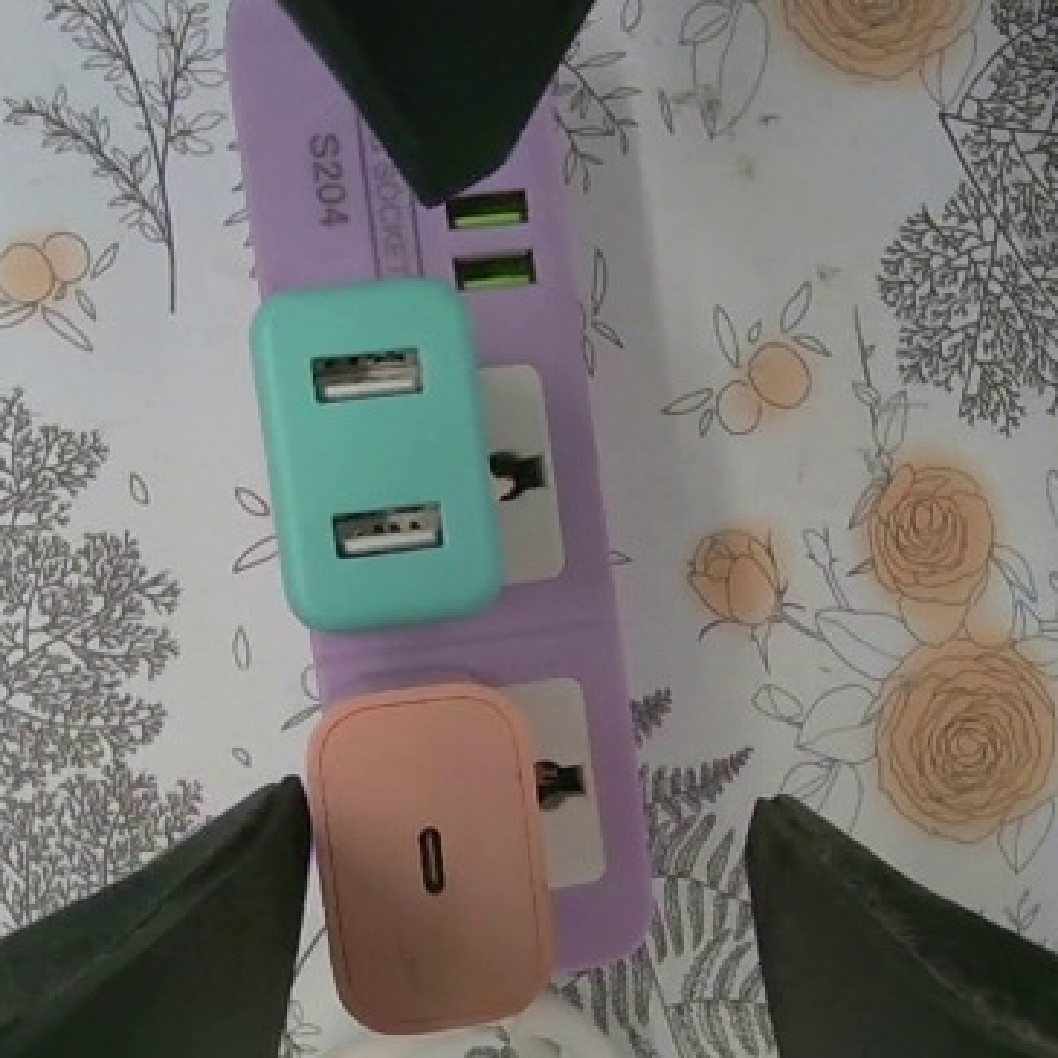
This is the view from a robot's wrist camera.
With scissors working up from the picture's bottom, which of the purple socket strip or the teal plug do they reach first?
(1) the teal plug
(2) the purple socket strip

(1) the teal plug

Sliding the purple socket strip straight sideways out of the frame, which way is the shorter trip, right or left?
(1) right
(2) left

(2) left

